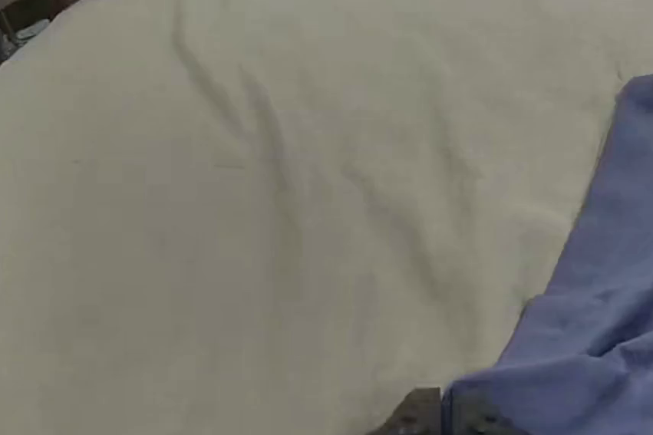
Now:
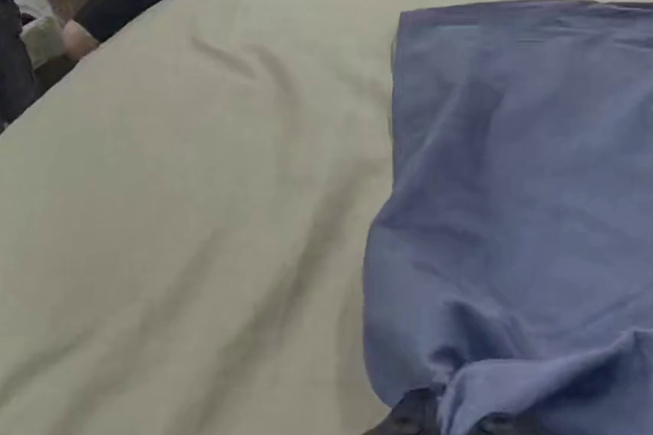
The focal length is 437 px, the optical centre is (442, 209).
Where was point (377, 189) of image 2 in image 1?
out of view
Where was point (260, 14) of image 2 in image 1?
[264, 8]
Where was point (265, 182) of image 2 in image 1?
[250, 374]
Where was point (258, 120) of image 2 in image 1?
[242, 236]
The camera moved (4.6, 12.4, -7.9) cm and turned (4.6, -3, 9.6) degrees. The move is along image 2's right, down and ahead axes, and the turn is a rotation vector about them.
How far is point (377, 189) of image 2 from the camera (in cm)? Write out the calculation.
In image 1: out of view, so can't triangulate
Depth by eye ≈ 24.3 cm
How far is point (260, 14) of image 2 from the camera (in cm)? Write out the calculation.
In image 1: (264, 8)
Lens distortion: too large to triangulate
Depth by eye ≈ 58.1 cm
